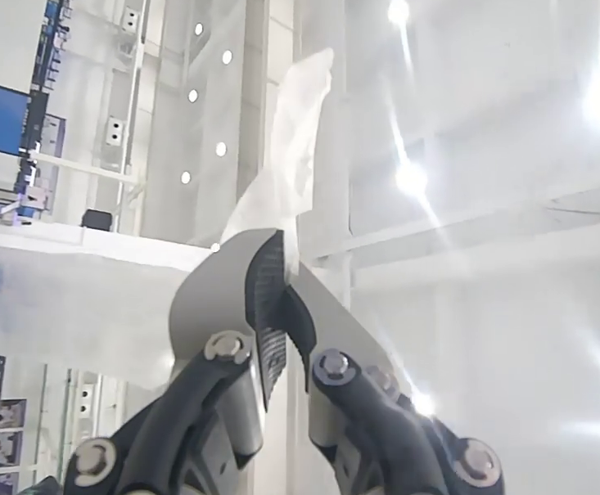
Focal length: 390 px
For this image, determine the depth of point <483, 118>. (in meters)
approximately 4.29 m
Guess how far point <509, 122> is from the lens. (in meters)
approximately 4.07 m
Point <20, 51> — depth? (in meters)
approximately 2.78 m
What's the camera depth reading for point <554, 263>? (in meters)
approximately 3.66 m
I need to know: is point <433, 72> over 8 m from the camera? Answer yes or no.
no
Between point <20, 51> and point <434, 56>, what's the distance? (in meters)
approximately 4.22 m
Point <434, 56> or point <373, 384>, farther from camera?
point <434, 56>
